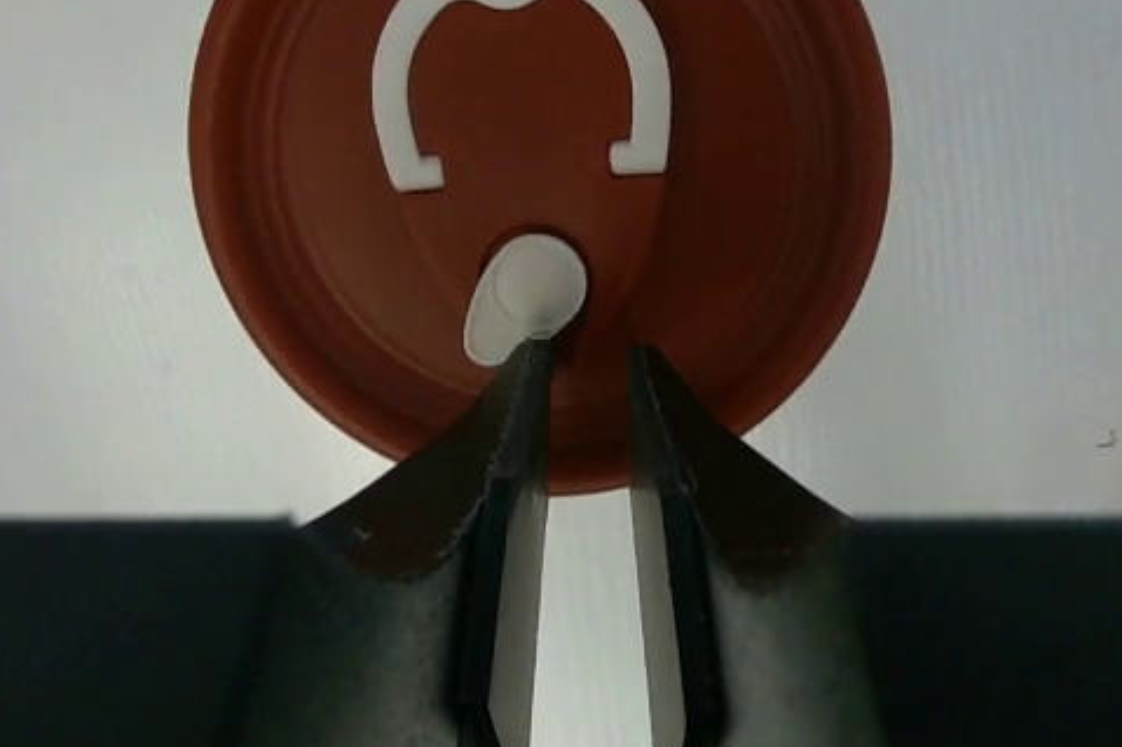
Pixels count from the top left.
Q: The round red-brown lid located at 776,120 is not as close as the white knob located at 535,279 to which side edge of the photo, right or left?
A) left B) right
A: A
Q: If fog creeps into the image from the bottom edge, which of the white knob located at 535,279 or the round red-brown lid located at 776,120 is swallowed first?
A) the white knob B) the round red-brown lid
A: A
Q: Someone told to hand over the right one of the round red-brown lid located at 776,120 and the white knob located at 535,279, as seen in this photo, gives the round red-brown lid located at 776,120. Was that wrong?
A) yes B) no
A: B
